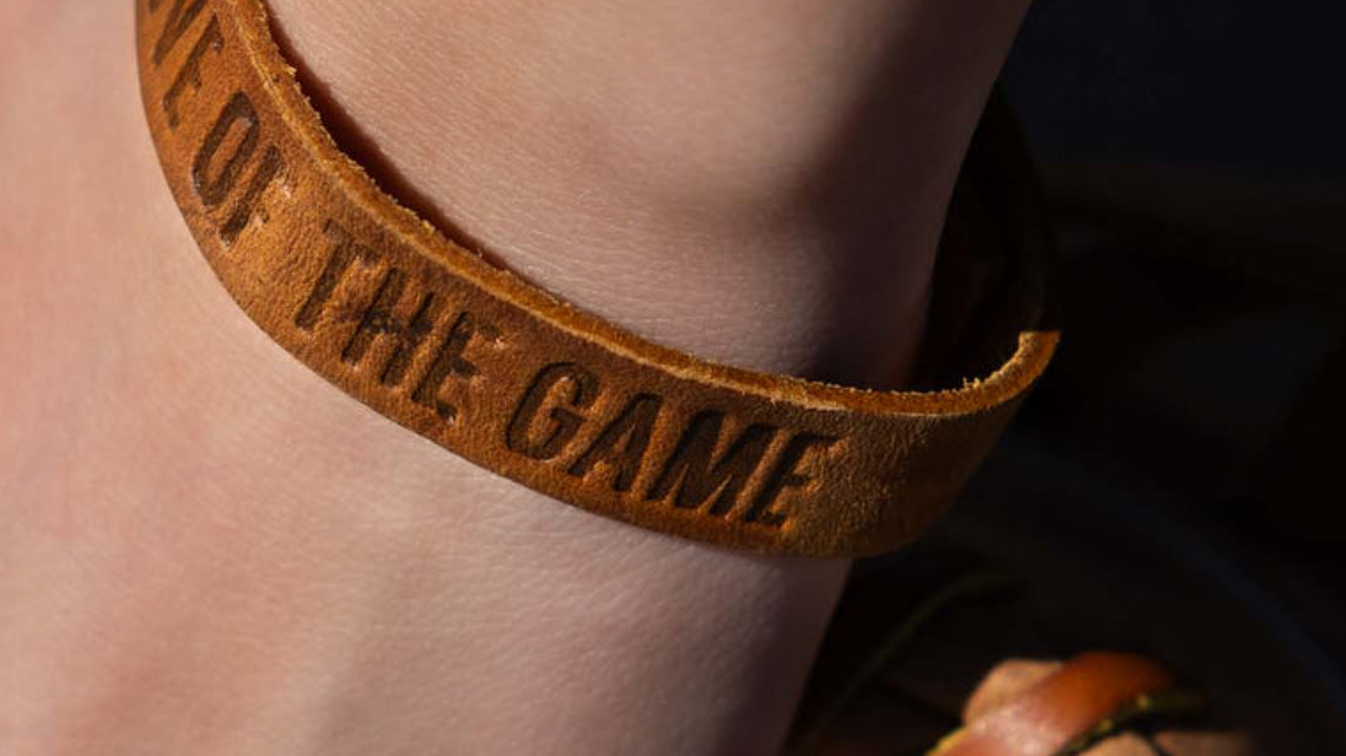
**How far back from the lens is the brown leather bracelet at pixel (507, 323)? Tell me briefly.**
24.5 cm from the camera.

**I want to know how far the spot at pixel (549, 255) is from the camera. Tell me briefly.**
Around 25.0 cm.

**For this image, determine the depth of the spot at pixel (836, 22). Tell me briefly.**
Maybe 23.9 cm.

